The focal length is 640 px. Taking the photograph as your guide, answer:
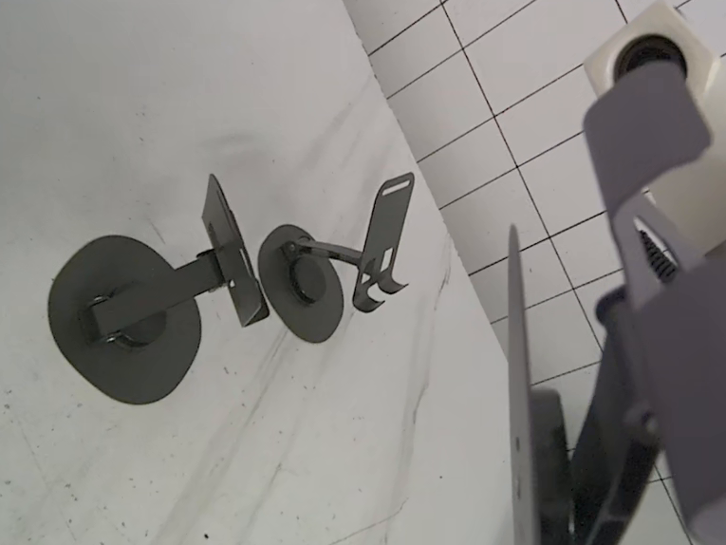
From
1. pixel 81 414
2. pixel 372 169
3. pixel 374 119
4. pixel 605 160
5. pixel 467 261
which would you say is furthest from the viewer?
pixel 467 261

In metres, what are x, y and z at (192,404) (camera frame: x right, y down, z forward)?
(-0.092, 0.066, 0.368)

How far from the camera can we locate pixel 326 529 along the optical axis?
1.361 ft

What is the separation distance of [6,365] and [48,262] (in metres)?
0.053

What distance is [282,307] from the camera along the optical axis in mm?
450

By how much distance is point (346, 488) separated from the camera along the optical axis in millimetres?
444

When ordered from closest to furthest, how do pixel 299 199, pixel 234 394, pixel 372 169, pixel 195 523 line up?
pixel 195 523 < pixel 234 394 < pixel 299 199 < pixel 372 169

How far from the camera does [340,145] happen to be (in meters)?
0.596

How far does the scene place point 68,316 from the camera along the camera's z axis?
325 millimetres

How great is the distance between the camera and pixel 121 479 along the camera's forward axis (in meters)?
0.320

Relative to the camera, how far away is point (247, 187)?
18.45 inches

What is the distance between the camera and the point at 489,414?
2.121ft

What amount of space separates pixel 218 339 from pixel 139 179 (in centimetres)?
10.2

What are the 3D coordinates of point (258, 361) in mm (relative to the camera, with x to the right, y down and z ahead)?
(-64, 51, 417)

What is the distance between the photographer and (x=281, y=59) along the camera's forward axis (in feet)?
1.862

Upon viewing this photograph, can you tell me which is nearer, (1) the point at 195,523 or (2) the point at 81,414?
(2) the point at 81,414

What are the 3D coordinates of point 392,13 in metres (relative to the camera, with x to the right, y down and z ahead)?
(0.037, -0.282, 0.718)

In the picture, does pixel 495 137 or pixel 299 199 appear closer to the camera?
pixel 299 199

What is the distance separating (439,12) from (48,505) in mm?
585

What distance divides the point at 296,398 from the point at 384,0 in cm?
47.3

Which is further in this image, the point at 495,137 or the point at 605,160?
the point at 495,137

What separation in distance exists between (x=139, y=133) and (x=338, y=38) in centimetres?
33.2

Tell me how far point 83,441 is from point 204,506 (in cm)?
7.3
